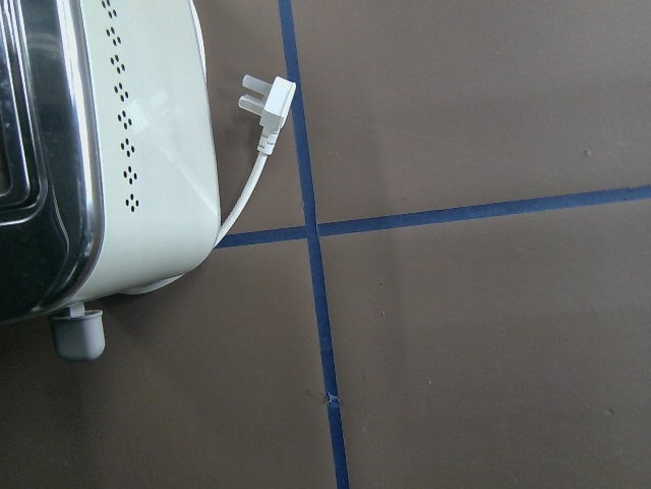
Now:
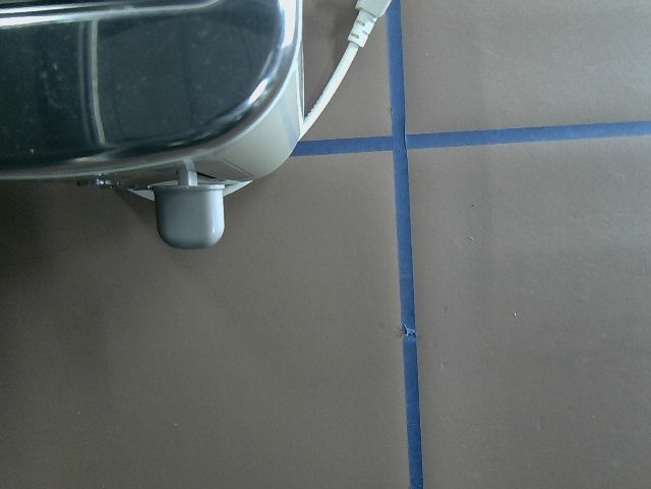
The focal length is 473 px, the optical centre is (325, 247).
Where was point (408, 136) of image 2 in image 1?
[319, 225]
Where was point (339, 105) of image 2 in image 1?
[258, 202]
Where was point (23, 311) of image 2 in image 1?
[21, 381]
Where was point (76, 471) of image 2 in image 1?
out of view
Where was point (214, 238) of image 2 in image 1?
[94, 355]
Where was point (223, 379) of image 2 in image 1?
[176, 439]
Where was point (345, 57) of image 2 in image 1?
[256, 164]
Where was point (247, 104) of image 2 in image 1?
[63, 283]
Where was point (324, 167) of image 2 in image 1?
[249, 256]
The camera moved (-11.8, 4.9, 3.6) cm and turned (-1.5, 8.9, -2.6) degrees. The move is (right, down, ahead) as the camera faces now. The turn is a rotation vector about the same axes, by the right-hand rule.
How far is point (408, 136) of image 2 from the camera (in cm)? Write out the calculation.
Same point in image 1: (319, 225)
Lens distortion: small
Without the rotation = (319, 225) rotated by (1.5, -8.9, 2.6) degrees = (246, 210)
Parallax in x = 246 - 408 = -162 px
Pixels from centre = 246 - 325 = -79 px
Depth = (focal length * move right - pixels from centre * move ahead) / parallax = (473 * (-11.8) - (-79) * 3.6) / (-162) = (-5581.4 - (-284.4)) / (-162) = -5297 / (-162) = 32.7 cm
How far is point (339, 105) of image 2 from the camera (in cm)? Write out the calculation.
Same point in image 1: (258, 202)
Lens distortion: small
Without the rotation = (258, 202) rotated by (1.5, -8.9, 2.6) degrees = (183, 183)
Parallax in x = 183 - 339 = -156 px
Pixels from centre = 183 - 325 = -142 px
Depth = (focal length * move right - pixels from centre * move ahead) / parallax = (473 * (-11.8) - (-142) * 3.6) / (-156) = (-5581.4 - (-511.2)) / (-156) = -5070.2 / (-156) = 32.5 cm
